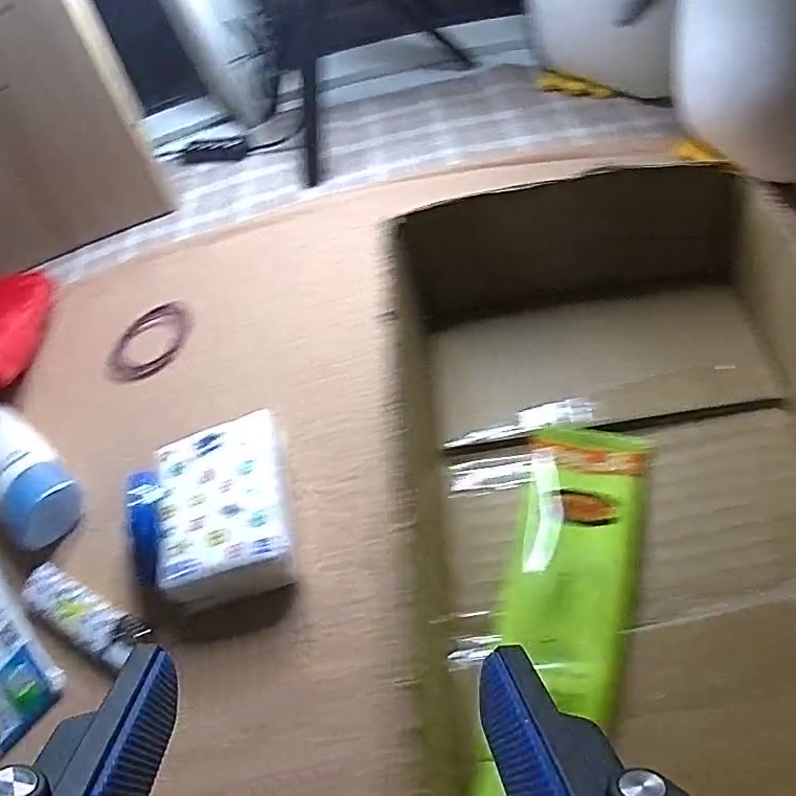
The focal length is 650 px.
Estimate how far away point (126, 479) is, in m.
0.33
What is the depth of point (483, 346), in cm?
28.3
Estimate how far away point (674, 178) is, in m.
0.23
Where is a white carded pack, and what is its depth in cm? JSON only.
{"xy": [226, 518], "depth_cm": 25.5}
